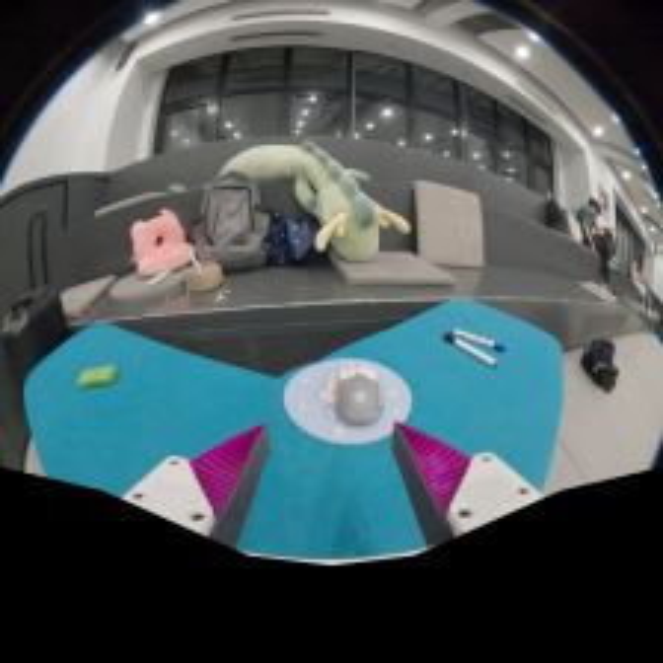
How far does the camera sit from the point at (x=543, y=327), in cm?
It's roughly 102.5 centimeters from the lens.

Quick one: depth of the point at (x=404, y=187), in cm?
Roughly 117.6 centimeters from the viewpoint.

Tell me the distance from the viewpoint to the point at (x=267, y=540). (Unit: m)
Approximately 0.189 meters.

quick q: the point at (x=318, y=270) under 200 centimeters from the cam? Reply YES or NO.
YES

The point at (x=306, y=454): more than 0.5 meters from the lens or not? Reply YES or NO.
NO

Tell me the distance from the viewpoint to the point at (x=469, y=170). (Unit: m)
The point at (x=469, y=170) sits about 1.710 meters away.

